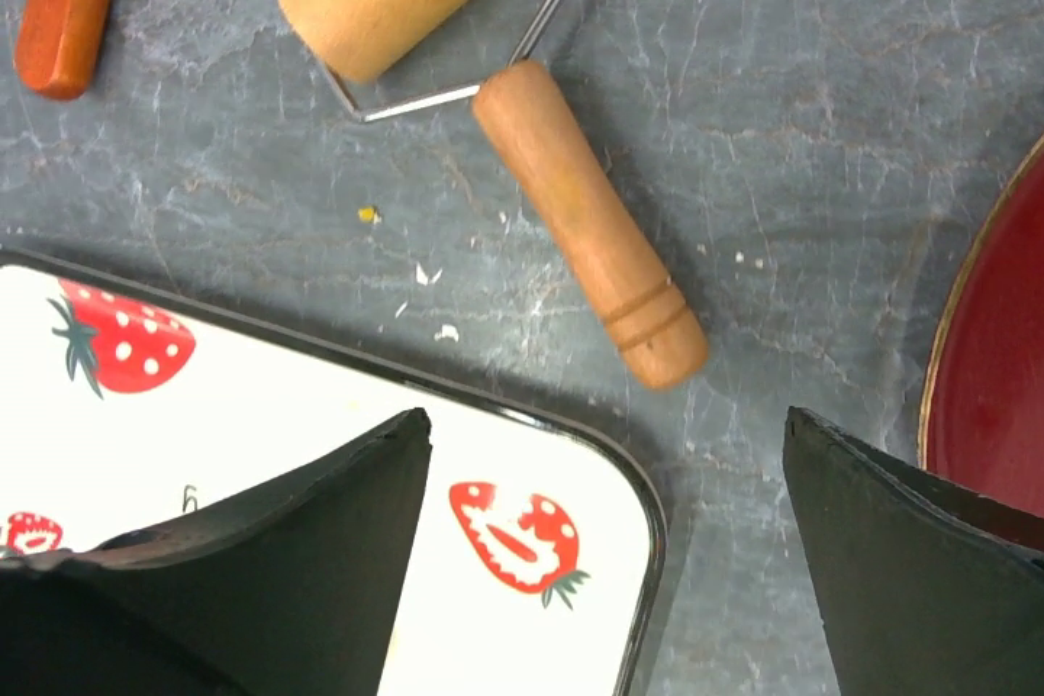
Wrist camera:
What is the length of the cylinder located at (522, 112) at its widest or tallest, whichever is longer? roughly 11.3 cm
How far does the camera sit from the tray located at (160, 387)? roughly 29.1 cm
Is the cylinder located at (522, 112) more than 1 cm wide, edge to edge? yep
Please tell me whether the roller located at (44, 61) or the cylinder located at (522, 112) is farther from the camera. the roller
